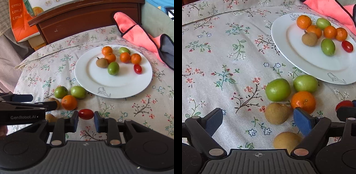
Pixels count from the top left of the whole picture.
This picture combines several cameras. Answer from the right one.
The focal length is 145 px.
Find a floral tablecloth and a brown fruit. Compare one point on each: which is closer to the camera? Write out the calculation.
Floral tablecloth: at (201, 57), depth ≈ 22.9 cm
Brown fruit: at (277, 113), depth ≈ 15.8 cm
Depths: 15.8 < 22.9
Answer: brown fruit
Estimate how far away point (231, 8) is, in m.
0.31
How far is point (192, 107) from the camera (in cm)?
17.9
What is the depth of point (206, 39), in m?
0.25
